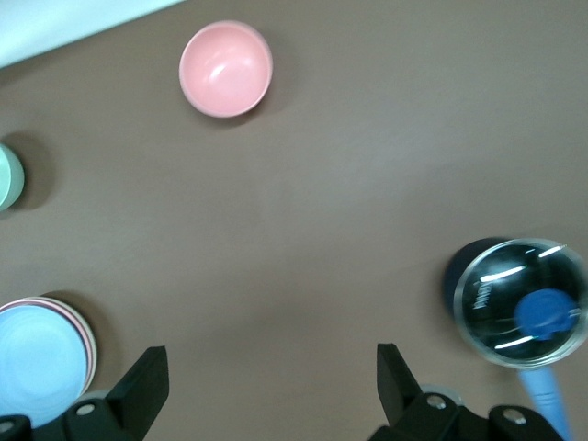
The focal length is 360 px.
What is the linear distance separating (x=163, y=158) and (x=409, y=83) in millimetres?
408

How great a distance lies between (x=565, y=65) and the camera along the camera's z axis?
1.692 feet

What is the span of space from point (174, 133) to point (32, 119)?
253 millimetres

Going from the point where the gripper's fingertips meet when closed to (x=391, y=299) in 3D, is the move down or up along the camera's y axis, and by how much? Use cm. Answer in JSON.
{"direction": "down", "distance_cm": 6.3}

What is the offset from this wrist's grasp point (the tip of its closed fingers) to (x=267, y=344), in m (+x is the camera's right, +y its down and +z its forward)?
(-0.036, 0.140, 0.416)

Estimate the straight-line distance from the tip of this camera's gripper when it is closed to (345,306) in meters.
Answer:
0.418

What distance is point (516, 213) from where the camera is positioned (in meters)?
0.534

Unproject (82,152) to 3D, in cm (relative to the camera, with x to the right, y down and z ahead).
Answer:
(-36.1, -11.7, 59.5)

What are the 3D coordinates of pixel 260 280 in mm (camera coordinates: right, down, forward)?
(-58, 95, 577)

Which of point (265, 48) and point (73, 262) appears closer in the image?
point (265, 48)

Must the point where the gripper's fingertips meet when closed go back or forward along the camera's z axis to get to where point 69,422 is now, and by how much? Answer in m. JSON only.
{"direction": "back", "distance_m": 0.065}

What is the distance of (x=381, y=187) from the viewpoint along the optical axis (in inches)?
21.73

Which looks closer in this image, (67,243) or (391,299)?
(391,299)

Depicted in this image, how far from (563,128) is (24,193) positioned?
87.4 centimetres

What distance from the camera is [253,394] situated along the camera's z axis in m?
0.586

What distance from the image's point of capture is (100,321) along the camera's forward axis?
60.6 centimetres

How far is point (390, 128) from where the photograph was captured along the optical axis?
0.545m

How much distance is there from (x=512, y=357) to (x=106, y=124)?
708mm

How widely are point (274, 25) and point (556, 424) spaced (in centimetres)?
69.0

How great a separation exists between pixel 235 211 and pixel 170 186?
0.117m

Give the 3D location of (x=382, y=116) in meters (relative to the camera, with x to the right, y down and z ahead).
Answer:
(0.133, -0.163, 0.545)

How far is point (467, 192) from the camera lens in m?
0.540

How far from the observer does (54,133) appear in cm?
59.8

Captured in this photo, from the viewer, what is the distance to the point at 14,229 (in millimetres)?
611

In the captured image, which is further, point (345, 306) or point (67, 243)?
point (67, 243)
